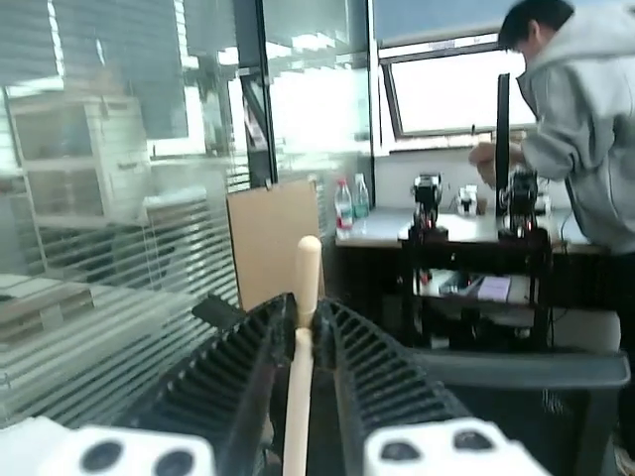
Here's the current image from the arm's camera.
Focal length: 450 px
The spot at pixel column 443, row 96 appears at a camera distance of 1.92 m.
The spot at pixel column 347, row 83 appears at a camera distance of 1.63 m.
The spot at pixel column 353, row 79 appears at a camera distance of 1.67 m.
